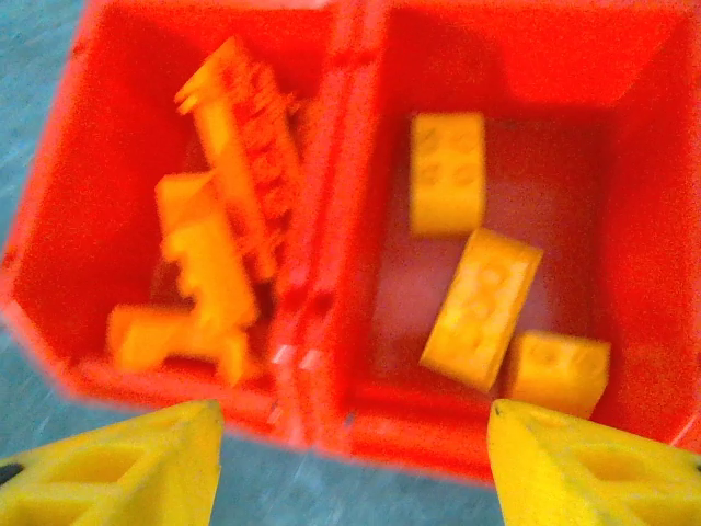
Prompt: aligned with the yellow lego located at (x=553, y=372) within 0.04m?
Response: No

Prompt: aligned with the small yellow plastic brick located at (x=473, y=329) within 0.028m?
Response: No

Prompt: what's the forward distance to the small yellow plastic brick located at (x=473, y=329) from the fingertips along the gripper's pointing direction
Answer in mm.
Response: Roughly 85mm

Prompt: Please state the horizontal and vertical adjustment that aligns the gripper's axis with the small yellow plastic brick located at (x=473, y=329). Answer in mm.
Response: Right: 51mm and down: 36mm

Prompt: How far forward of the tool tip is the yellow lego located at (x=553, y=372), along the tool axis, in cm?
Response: Roughly 6.1cm

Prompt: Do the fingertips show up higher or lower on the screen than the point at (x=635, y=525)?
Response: Higher

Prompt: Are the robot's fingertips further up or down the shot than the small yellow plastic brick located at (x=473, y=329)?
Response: Down

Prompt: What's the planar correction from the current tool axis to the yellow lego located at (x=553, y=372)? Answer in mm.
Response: Right: 76mm and down: 39mm

